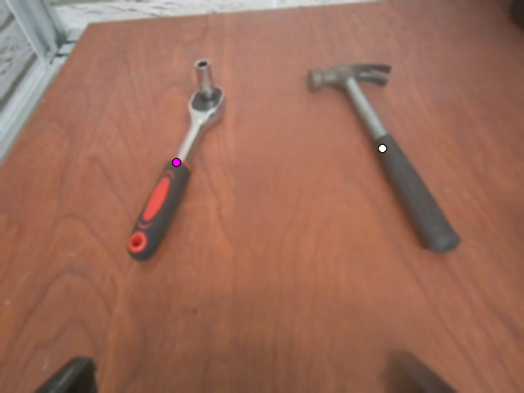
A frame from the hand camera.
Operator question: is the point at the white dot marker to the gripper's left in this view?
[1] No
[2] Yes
1
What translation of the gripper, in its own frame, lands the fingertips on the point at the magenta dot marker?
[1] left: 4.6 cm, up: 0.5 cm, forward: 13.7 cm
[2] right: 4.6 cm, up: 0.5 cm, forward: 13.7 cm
1
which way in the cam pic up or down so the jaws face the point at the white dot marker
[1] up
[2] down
1
